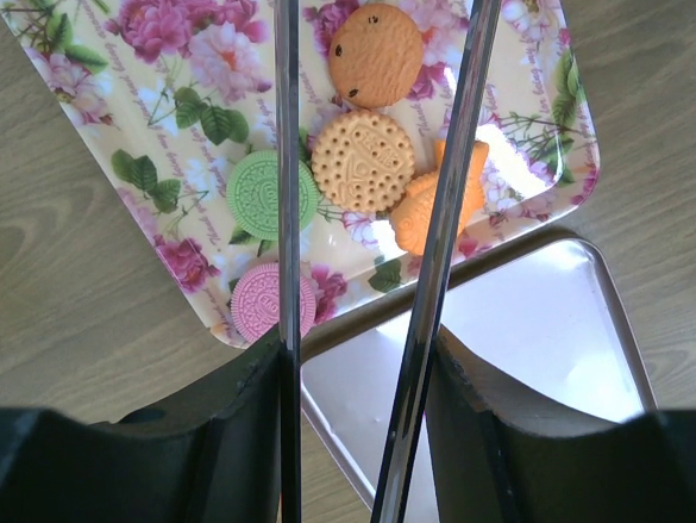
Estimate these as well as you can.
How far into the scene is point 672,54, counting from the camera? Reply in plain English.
Roughly 216mm.
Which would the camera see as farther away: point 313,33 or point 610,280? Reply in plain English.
Point 610,280 is the more distant one.
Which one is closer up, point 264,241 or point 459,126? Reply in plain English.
Point 459,126 is closest.
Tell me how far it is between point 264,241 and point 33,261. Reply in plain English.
approx 124mm
